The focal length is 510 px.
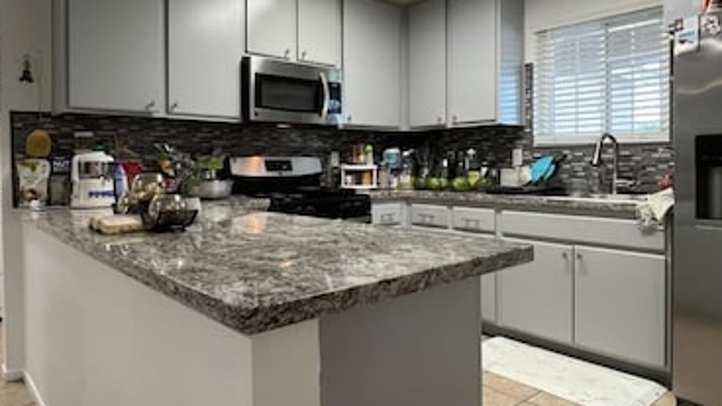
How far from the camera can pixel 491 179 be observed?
3676mm

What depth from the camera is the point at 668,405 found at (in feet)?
7.54

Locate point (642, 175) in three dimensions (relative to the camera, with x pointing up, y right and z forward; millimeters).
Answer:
(171, 1672, 3016)

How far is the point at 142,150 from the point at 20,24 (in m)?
0.89

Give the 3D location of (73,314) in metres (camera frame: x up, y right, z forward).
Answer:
(-0.37, -0.96, 1.73)

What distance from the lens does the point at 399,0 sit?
3.85m

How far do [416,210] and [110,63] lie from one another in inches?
80.6

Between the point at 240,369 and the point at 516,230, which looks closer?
the point at 240,369

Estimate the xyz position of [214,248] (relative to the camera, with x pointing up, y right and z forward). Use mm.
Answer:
(-100, -337, 1186)

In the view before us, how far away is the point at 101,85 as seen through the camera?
259cm

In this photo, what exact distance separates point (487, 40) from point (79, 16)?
2432 mm

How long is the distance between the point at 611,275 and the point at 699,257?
51 centimetres

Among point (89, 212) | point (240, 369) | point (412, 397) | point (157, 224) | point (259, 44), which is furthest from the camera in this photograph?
point (259, 44)

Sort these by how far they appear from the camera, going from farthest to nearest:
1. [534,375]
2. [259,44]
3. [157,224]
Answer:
1. [259,44]
2. [534,375]
3. [157,224]

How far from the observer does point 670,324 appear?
2382mm

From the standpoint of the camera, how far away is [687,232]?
211 cm

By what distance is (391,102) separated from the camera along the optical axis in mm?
3885

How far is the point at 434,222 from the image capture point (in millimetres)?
3398

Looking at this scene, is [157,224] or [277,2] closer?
[157,224]

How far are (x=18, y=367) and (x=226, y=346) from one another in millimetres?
2501

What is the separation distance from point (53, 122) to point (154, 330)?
2162 millimetres

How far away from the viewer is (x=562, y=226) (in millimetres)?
2730
